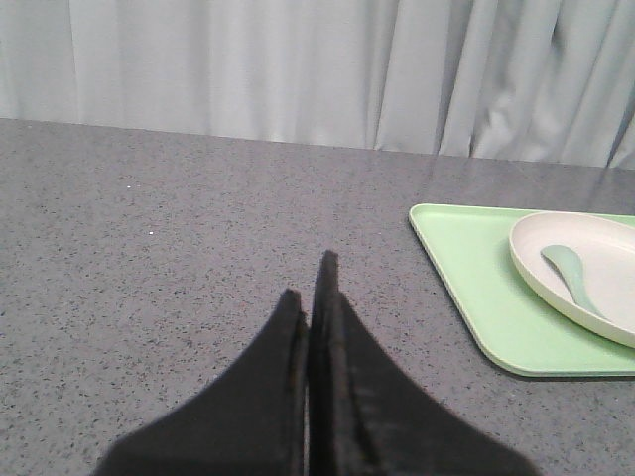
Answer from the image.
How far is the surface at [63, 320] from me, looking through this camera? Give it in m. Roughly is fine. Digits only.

0.38

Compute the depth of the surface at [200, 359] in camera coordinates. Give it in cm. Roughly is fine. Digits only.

36

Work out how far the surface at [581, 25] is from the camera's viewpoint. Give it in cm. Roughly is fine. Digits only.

72

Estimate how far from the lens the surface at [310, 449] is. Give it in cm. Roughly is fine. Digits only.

10

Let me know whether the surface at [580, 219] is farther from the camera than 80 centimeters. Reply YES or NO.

NO.

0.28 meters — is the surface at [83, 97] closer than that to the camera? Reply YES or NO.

NO.

